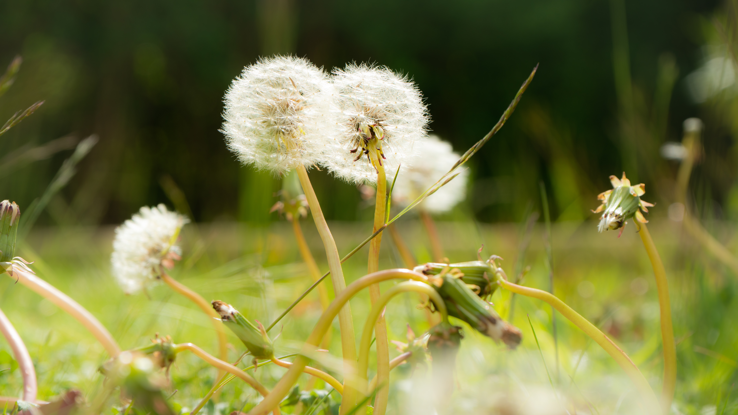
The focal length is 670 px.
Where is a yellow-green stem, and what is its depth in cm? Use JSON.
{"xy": [336, 286], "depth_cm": 21.4}
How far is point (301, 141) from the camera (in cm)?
22.7
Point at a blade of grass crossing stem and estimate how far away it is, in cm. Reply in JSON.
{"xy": [430, 188], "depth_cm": 21.3}
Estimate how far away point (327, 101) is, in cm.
22.3
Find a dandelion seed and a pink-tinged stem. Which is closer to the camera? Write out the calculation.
Dandelion seed: pixel (374, 122), depth ≈ 22.4 cm
Pink-tinged stem: pixel (69, 309), depth ≈ 25.4 cm
Compare the depths: 22.4 < 25.4
Closer: dandelion seed
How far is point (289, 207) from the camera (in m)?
0.307
